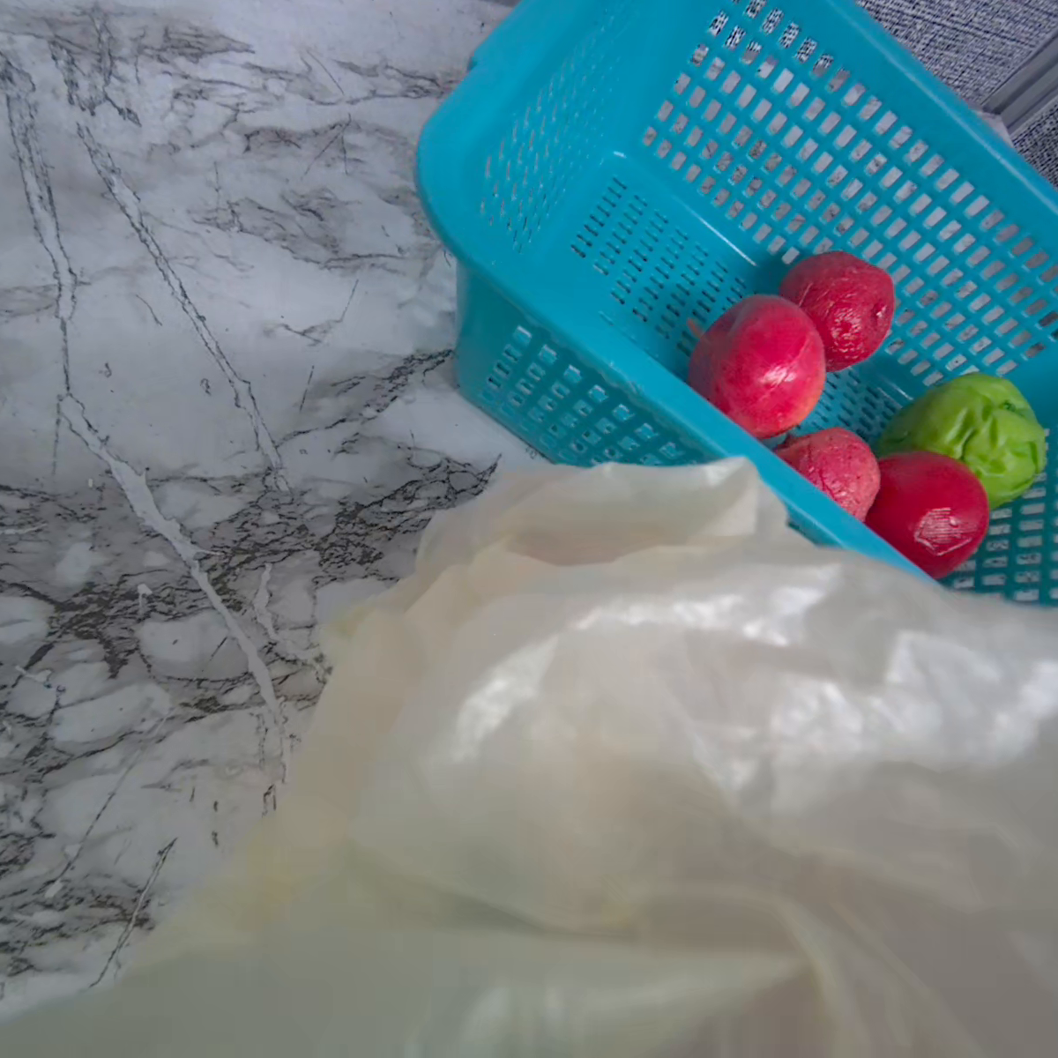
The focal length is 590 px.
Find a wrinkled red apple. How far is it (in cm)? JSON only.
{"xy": [756, 365], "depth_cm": 25.5}
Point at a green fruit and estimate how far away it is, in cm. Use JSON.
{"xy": [968, 420], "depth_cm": 30.2}
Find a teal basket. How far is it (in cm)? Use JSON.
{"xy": [651, 148], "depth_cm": 34.5}
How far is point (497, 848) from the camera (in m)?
0.161
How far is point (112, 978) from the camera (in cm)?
17.0
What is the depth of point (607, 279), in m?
0.317
